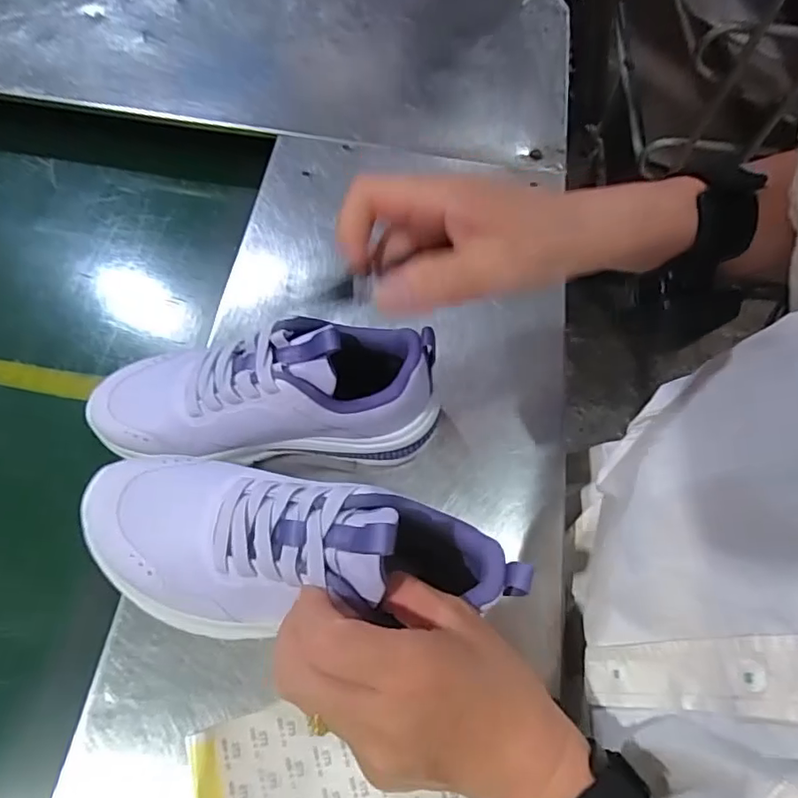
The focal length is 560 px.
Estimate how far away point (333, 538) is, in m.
0.24
